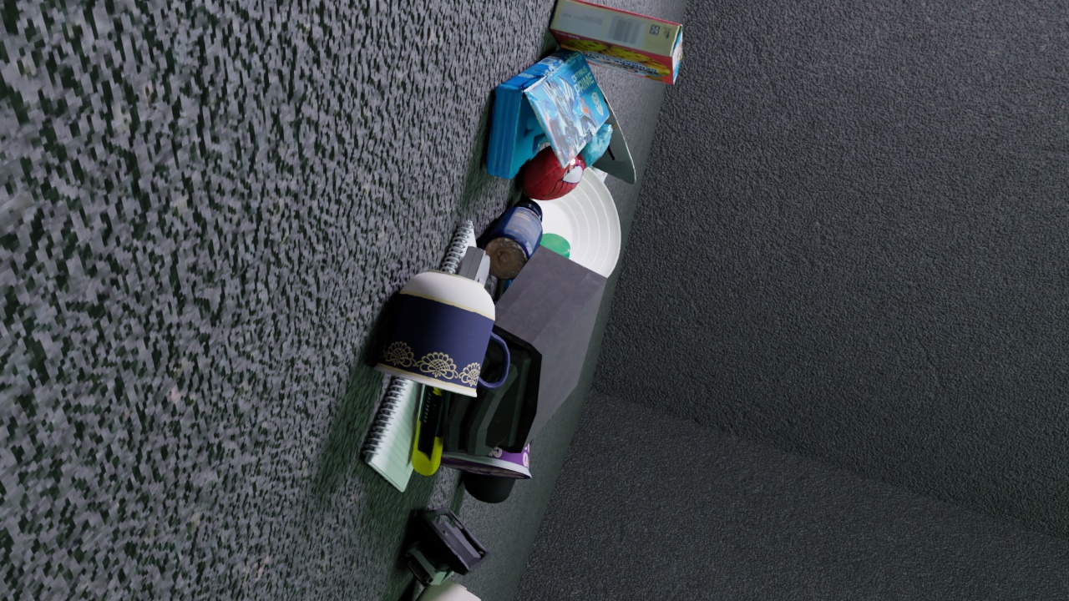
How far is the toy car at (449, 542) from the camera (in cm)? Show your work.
Edge pixels: (412, 513), (467, 574)
Physical span ≈ 10.3 cm
Span in pixels = sqrt((467 - 412)^2 + (574 - 513)^2) = 82 px
Focal length ≈ 770 px
Distance = focal length * physical span / span in pixels = 770 * 10.3 / 82 = 96.7 cm
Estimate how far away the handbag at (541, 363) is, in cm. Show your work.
Edge pixels: (574, 261), (484, 455)
Physical span ≈ 22.1 cm
Span in pixels = sqrt((574 - 484)^2 + (455 - 261)^2) = 214 px
Distance = focal length * physical span / span in pixels = 770 * 22.1 / 214 = 79.5 cm
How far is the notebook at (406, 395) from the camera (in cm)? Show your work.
Edge pixels: (466, 219), (384, 479)
Physical span ≈ 27.5 cm
Span in pixels = sqrt((466 - 384)^2 + (479 - 219)^2) = 273 px
Distance = focal length * physical span / span in pixels = 770 * 27.5 / 273 = 77.6 cm
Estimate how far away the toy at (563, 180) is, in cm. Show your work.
Edge pixels: (520, 182), (609, 145)
Physical span ≈ 11.7 cm
Span in pixels = sqrt((609 - 520)^2 + (182 - 145)^2) = 96 px
Distance = focal length * physical span / span in pixels = 770 * 11.7 / 96 = 93.8 cm
